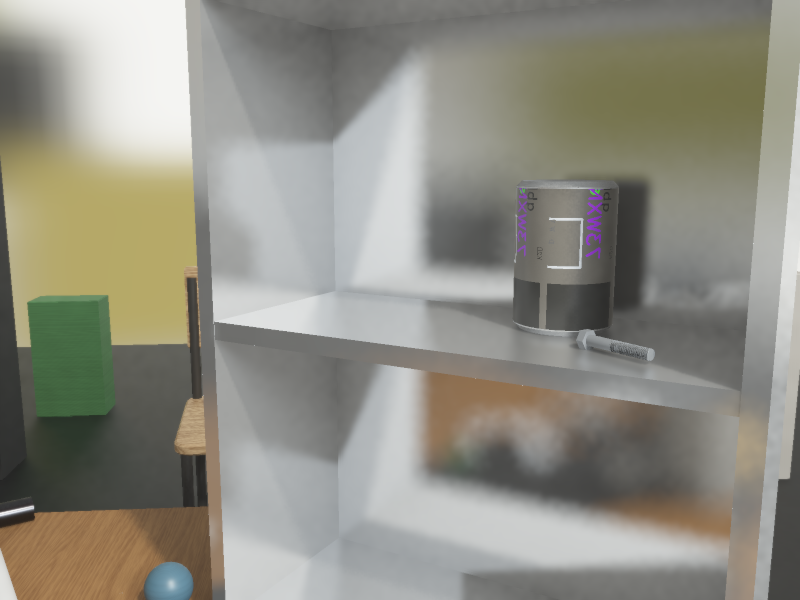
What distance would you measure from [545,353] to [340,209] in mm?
300

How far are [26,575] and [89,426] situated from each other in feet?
9.404

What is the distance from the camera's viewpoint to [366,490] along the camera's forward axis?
2.543 feet

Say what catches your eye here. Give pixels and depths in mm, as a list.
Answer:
- can (565,256): 546 mm

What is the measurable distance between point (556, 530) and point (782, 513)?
2267mm

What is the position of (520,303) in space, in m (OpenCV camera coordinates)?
(0.089, 0.003, 0.575)

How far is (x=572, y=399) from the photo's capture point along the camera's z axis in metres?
0.653

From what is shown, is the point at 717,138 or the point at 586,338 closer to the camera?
the point at 586,338

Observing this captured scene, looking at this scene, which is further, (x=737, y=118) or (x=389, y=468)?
(x=389, y=468)

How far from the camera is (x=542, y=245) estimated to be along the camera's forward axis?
55.2 cm

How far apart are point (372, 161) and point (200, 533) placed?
445 mm

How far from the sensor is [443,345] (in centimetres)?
53.3

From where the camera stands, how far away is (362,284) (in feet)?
2.428

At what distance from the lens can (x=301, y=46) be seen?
2.225 feet

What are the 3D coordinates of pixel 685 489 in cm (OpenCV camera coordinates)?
(22.7, 15.0, 61.8)

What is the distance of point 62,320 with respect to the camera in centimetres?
348.3

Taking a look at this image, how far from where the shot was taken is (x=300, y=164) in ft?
2.268

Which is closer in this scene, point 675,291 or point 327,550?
point 675,291
